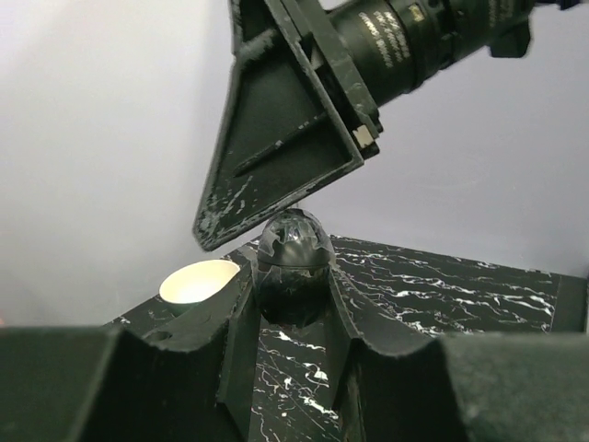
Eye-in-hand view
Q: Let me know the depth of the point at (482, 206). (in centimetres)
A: around 76.8 cm
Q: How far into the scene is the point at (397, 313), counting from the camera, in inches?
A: around 24.7 in
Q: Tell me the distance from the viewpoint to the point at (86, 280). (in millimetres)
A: around 678 mm
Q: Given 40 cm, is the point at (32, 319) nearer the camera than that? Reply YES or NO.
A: NO
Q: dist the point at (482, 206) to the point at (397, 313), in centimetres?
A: around 32.9 cm
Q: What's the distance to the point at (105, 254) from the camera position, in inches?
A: around 27.6 in
